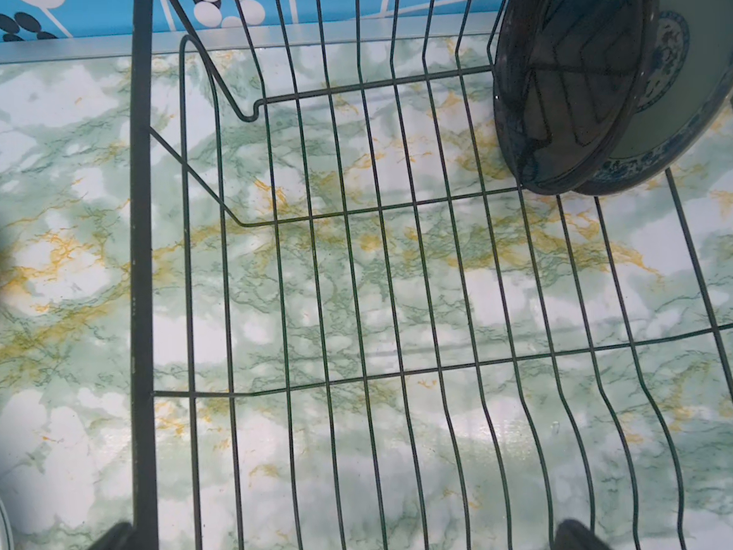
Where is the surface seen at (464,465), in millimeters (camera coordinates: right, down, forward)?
(68, 125, 297)

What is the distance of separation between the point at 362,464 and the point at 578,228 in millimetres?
237

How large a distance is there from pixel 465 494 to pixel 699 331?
8.24 inches

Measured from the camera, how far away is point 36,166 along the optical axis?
0.350 metres

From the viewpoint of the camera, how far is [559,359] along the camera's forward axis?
32.1cm

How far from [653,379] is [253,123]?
36.4cm

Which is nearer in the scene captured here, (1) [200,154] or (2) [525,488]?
(2) [525,488]

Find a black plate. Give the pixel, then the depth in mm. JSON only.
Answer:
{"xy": [571, 57], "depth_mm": 293}

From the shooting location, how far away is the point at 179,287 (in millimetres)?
325

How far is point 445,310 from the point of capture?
327 mm

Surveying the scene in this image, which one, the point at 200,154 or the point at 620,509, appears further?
the point at 200,154

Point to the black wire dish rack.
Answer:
(141,263)

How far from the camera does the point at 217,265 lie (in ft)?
1.086

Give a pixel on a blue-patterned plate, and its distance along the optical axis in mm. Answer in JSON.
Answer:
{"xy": [701, 64], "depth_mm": 255}

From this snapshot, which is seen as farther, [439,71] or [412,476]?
[439,71]

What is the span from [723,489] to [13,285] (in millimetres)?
546

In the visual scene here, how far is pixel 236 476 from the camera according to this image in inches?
11.31

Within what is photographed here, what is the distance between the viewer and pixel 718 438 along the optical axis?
31.1 cm

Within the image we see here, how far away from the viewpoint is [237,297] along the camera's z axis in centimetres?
32.4

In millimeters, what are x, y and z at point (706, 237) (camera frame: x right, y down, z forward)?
(262, -25, 354)
